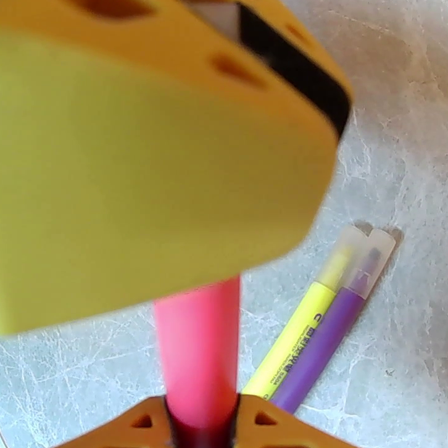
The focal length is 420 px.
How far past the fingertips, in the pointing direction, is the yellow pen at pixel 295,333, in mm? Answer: Counting only the direction the gripper points, the yellow pen at pixel 295,333 is ahead of the jaw tips by 89 mm.
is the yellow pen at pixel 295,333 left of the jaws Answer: nope
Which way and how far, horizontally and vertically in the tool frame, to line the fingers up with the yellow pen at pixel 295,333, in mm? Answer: Aligning the claw with the yellow pen at pixel 295,333 in the gripper frame takes 50 mm right and 68 mm down.
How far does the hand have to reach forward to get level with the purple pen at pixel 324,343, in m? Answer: Looking down the gripper's axis, the fingertips are behind the purple pen at pixel 324,343 by 0.08 m.
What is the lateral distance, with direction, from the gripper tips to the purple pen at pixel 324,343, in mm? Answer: The off-center distance of the purple pen at pixel 324,343 from the gripper centerline is 64 mm right.
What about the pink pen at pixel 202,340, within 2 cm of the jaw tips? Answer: nope
